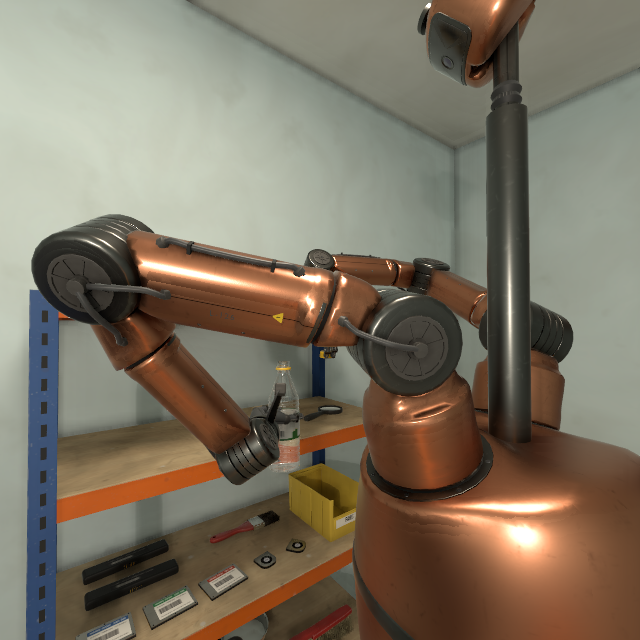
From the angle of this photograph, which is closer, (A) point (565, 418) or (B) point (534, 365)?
(B) point (534, 365)

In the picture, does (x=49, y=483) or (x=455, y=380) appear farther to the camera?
(x=49, y=483)

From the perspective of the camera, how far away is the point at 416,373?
1.156 ft

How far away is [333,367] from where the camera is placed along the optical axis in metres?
1.469

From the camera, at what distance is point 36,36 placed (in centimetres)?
88.0

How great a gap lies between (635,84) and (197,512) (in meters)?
2.364

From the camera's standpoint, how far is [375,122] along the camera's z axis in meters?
1.648

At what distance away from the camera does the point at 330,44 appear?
50.63 inches

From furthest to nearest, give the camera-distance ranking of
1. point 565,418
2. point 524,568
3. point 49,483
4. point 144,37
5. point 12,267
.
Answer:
point 565,418 → point 144,37 → point 12,267 → point 49,483 → point 524,568

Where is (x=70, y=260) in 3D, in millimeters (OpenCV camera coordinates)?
(-222, -53, 304)

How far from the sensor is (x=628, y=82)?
1430 mm

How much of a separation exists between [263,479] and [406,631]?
0.970 m

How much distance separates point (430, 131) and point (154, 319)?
197.9 centimetres

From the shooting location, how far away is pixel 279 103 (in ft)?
4.334

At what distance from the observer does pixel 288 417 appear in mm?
639

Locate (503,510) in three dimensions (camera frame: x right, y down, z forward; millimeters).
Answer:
(177, 184, 329)

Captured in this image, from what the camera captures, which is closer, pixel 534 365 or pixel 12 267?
pixel 534 365

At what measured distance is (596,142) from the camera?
1514mm

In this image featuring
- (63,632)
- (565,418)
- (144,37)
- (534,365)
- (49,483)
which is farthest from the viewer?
(565,418)

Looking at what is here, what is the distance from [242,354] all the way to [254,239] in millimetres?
421

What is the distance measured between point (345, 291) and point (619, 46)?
5.844 feet

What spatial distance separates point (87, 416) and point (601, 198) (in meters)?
2.117

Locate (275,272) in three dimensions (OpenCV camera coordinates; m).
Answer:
(-0.045, -0.048, 0.341)
